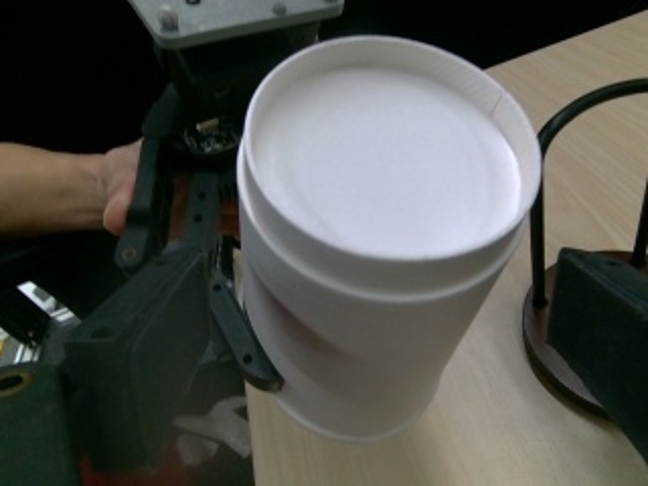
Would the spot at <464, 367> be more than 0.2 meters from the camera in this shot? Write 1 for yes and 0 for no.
1
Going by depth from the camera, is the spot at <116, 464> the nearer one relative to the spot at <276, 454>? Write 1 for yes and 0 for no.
1
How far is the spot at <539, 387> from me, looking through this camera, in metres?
0.232 meters from the camera.
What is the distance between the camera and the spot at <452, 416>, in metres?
Somewhere near 0.235 meters.
